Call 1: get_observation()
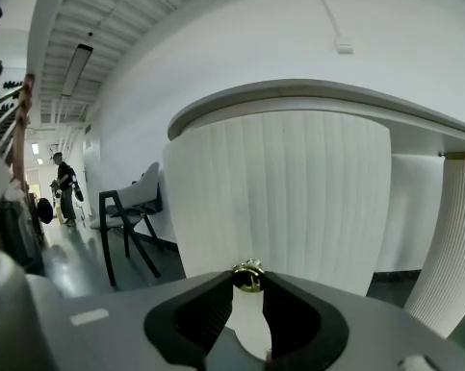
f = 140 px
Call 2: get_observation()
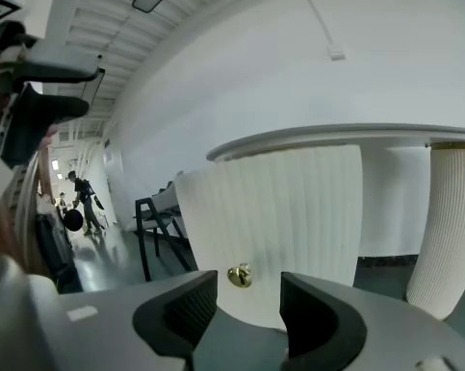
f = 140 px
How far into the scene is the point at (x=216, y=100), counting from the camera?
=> 40.9 in
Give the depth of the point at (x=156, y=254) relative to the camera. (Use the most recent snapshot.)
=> 51.4 in
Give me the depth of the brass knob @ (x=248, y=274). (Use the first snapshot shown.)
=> 3.8 in
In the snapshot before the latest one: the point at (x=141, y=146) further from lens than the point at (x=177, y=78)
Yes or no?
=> Yes
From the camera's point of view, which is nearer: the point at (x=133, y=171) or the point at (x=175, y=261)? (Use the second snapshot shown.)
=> The point at (x=175, y=261)
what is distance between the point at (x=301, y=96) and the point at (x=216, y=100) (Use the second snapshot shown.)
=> 24.0 in
